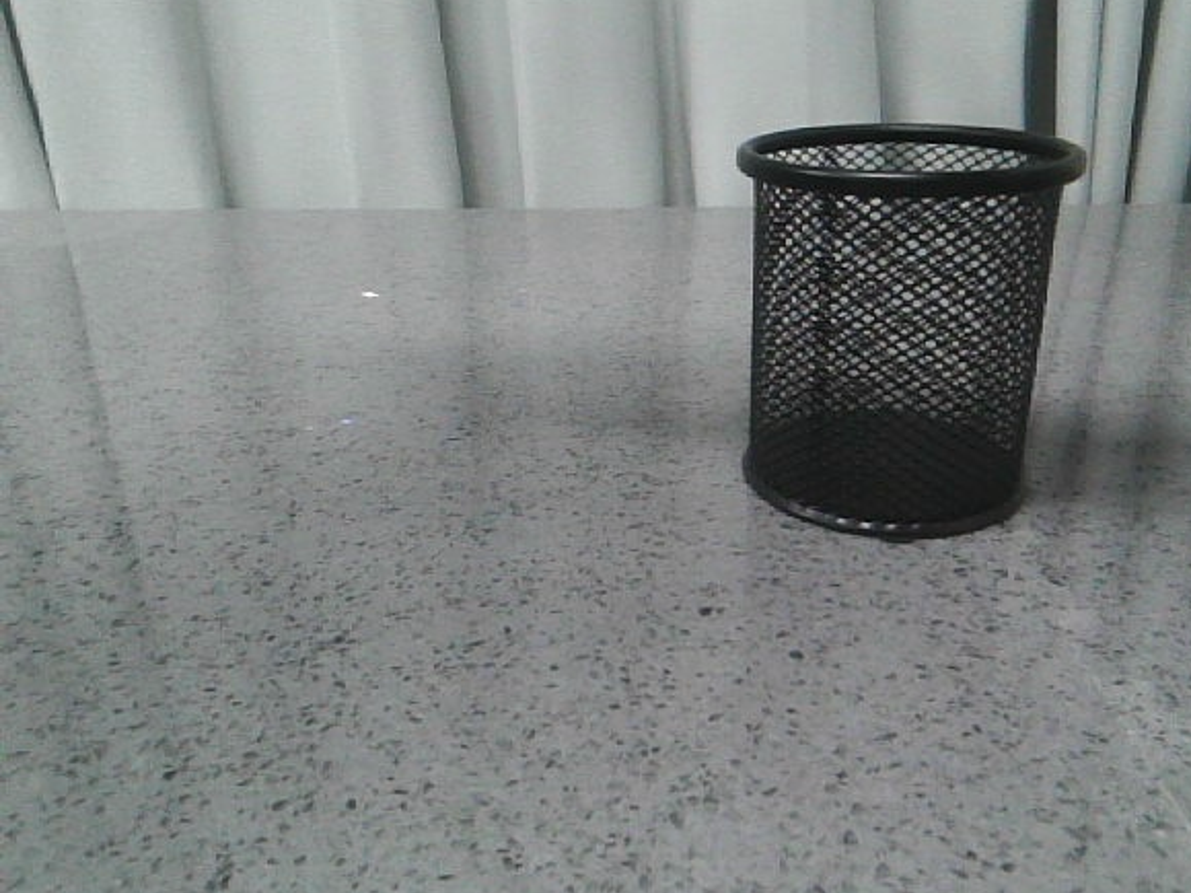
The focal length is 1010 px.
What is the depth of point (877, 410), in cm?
25.6
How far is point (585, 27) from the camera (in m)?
0.63
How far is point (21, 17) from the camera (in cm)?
62.9
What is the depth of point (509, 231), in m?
0.72
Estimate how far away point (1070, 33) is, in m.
0.65
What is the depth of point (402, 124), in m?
0.65
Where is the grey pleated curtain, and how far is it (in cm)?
(130, 83), 63.7 cm
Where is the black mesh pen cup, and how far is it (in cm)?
(904, 270), 24.3 cm
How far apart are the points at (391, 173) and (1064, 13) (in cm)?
44.4
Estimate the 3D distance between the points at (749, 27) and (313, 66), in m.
0.29
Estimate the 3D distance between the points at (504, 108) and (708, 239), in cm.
16.4
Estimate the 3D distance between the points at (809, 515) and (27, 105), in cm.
62.7
